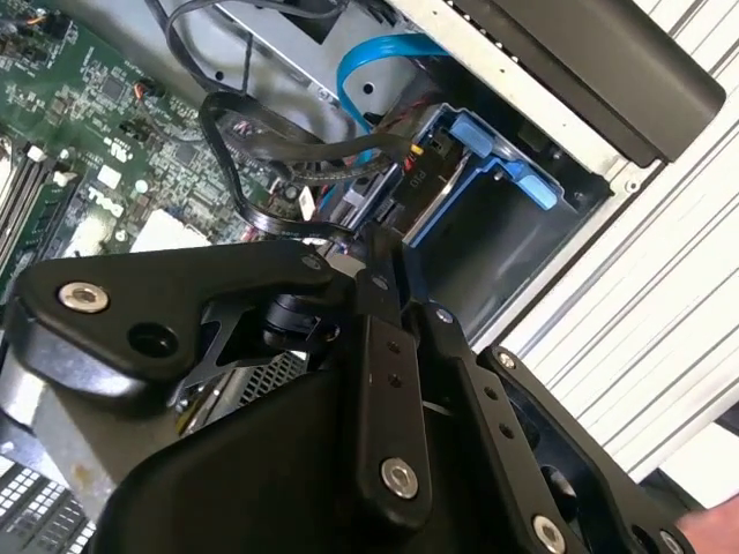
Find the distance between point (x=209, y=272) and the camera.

About 8.7 centimeters.

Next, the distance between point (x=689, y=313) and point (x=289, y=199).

About 32.6 centimeters.

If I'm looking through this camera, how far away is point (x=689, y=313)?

About 36.1 centimeters.

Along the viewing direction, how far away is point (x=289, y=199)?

About 31.3 centimeters.

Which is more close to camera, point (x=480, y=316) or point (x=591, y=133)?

Point (x=591, y=133).

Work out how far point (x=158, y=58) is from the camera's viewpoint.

About 29.4 centimeters.

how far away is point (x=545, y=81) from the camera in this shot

About 14.9 centimeters.

